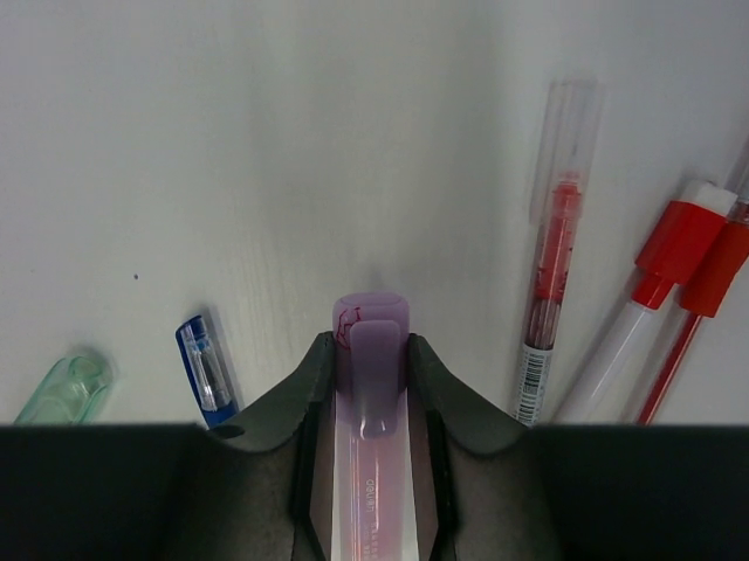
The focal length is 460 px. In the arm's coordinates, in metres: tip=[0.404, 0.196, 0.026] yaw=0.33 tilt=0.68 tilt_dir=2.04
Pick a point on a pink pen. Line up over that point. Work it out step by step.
Pink pen: at (370, 320)
Going straight down, the gripper lands at: (373, 345)
Error right in the image ~ 0.000 m
Error up in the image ~ 0.012 m
Image right, in the arm's axes = (cos(yaw), sin(yaw)) = (cos(0.33), sin(0.33)) = (0.946, 0.324)
Image up, in the arm's axes = (-sin(yaw), cos(yaw)) = (-0.324, 0.946)
Move = error right * image right + error up * image up = 0.000 * (0.946, 0.324) + 0.012 * (-0.324, 0.946) = (-0.004, 0.011) m
Goal = tip + move = (0.404, 0.196) + (-0.004, 0.011) = (0.400, 0.207) m
Length of the move = sqrt((-0.004)**2 + 0.011**2) = 0.012 m
Already lined up (within 0.02 m)? 0.012 < 0.02, so yes
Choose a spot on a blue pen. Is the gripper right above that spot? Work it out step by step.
Blue pen: at (206, 376)
Going straight down, the gripper lands at: (373, 345)
Error right in the image ~ -0.064 m
Error up in the image ~ -0.017 m
Image right, in the arm's axes = (cos(yaw), sin(yaw)) = (cos(0.33), sin(0.33)) = (0.946, 0.324)
Image up, in the arm's axes = (-sin(yaw), cos(yaw)) = (-0.324, 0.946)
Move = error right * image right + error up * image up = -0.064 * (0.946, 0.324) + (-0.017) * (-0.324, 0.946) = (-0.055, -0.037) m
Goal = tip + move = (0.404, 0.196) + (-0.055, -0.037) = (0.349, 0.159) m
Length of the move = sqrt((-0.055)**2 + (-0.037)**2) = 0.066 m
Lined up (within 0.02 m)? 0.066 >= 0.02, so no
